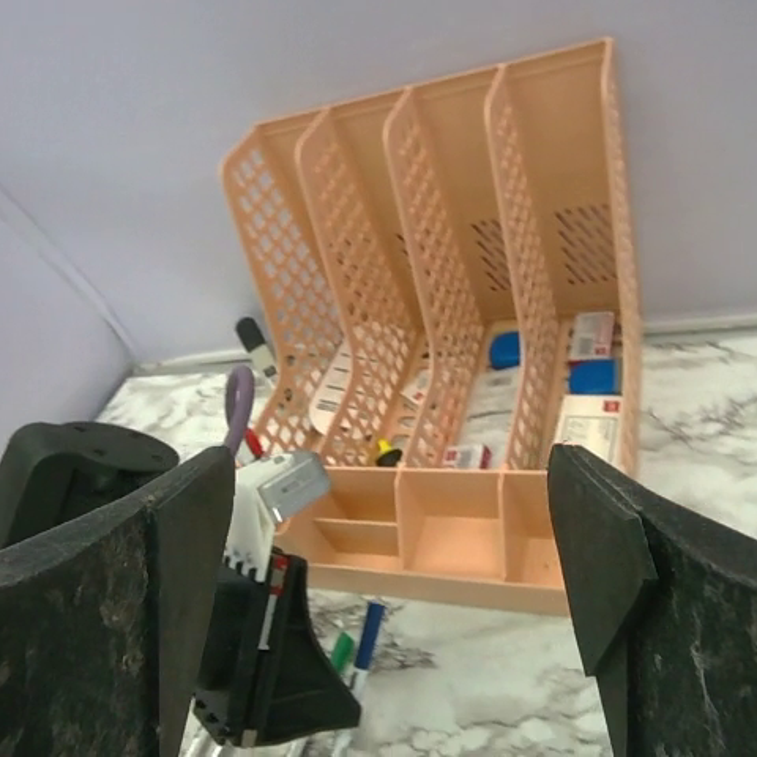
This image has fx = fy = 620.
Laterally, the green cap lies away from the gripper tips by 1.9 inches left.
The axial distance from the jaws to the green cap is 2.5 inches.
